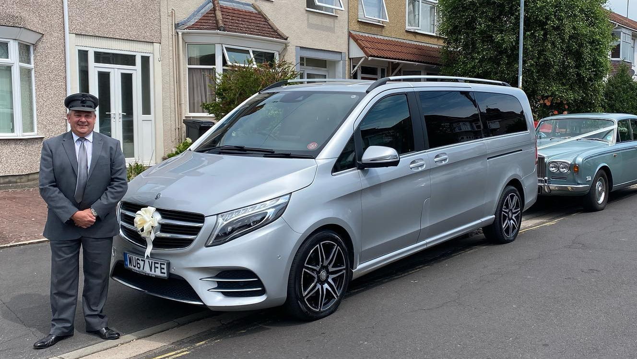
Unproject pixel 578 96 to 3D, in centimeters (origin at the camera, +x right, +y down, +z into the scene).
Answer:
(868, -276, 2067)

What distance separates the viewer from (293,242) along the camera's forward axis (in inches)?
183

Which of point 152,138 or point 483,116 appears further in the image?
point 152,138

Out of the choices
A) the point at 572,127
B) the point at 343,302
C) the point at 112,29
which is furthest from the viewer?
the point at 112,29

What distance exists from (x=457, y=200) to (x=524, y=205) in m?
1.92

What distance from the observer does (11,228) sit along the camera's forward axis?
28.8 feet

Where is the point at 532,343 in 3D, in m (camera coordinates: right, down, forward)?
(1.55, 1.19, 4.49)

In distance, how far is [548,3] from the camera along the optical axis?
784 inches

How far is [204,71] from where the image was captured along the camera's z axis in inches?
620

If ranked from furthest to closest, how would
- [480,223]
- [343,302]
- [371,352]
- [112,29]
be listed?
[112,29] > [480,223] > [343,302] > [371,352]

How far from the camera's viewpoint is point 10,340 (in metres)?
4.66

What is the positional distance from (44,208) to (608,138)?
9.96 meters

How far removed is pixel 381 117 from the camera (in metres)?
5.77

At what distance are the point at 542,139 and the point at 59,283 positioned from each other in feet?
31.1

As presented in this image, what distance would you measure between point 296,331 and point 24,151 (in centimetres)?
973

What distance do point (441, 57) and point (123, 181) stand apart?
19.7 metres

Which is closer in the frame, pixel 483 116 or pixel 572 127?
pixel 483 116

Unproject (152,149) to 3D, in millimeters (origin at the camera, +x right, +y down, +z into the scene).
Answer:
(-4088, -743, 15219)

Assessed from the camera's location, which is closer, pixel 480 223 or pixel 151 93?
pixel 480 223

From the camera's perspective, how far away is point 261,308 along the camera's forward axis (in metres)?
4.73

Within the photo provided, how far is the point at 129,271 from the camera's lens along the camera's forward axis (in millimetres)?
5016

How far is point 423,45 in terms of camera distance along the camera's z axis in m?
23.3

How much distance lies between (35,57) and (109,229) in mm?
9589
